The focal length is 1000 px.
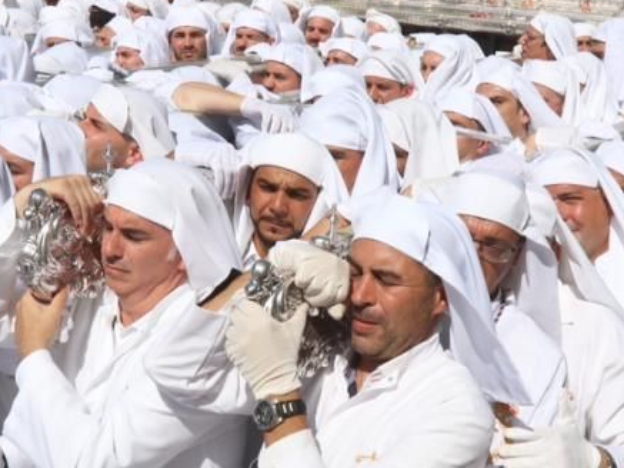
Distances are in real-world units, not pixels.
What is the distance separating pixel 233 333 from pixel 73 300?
0.89 m

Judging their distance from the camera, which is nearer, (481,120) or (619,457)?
(619,457)

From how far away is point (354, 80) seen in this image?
591cm

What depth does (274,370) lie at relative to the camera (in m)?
2.18

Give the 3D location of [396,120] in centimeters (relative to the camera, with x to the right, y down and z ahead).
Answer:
(43, -57, 518)

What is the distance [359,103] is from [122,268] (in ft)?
7.16

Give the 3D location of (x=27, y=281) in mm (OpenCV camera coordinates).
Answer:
(-803, 137, 2823)

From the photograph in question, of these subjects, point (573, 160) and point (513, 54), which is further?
point (513, 54)

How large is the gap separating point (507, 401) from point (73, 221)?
1.32 meters

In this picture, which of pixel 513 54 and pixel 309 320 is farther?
pixel 513 54

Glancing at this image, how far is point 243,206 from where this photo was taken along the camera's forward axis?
13.4 ft

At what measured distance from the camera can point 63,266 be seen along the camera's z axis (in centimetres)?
285

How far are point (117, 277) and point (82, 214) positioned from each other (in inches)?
9.3

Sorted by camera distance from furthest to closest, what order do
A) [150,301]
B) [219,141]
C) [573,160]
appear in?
[219,141], [573,160], [150,301]

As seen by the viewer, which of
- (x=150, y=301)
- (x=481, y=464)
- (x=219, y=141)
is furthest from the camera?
(x=219, y=141)

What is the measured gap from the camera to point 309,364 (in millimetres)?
2476

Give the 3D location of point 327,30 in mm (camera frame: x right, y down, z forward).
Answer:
(159, -2044, 10375)

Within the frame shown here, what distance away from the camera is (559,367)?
3.03 m

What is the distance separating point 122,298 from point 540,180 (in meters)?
1.66

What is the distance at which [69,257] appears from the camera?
287 centimetres

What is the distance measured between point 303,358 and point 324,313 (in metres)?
0.14

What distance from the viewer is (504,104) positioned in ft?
20.9

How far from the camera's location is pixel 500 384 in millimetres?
2520
